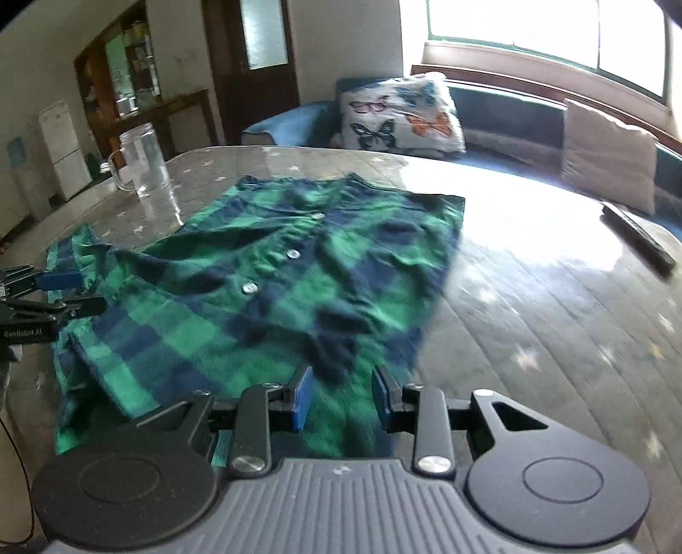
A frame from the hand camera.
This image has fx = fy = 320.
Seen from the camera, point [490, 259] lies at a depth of 0.305 m.
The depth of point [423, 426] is 0.072 m.
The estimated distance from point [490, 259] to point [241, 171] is 0.471 m.
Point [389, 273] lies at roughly 0.301 m from the camera.
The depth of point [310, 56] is 1.741 m.
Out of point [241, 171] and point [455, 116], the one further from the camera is point [455, 116].
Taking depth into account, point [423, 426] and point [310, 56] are 2.390 m apart.
